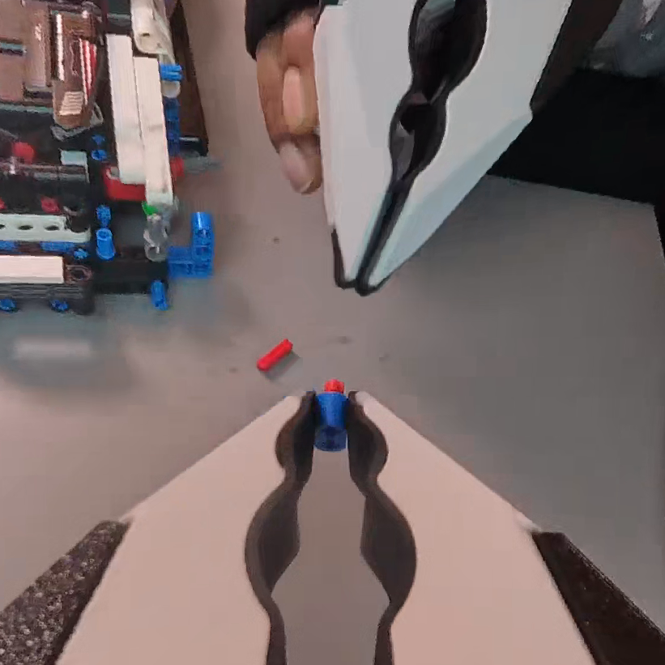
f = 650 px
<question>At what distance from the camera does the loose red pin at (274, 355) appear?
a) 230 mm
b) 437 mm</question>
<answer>a</answer>
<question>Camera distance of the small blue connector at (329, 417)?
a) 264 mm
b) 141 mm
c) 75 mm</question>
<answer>b</answer>
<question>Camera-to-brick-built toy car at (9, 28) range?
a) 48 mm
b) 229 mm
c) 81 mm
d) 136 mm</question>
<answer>b</answer>
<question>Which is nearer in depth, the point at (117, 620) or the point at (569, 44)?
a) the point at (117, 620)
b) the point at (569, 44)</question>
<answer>a</answer>
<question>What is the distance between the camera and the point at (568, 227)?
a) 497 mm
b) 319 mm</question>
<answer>b</answer>
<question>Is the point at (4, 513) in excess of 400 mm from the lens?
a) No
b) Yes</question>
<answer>a</answer>
